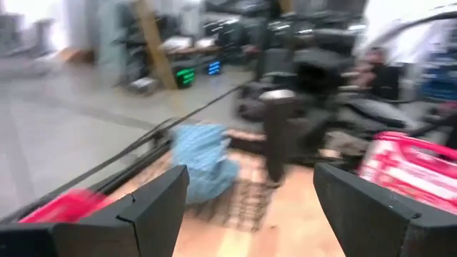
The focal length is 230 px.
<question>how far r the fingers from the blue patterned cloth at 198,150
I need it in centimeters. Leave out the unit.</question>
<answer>38.6</answer>
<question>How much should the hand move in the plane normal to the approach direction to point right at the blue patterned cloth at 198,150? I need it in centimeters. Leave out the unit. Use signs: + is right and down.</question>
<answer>[-7.8, 15.1]</answer>
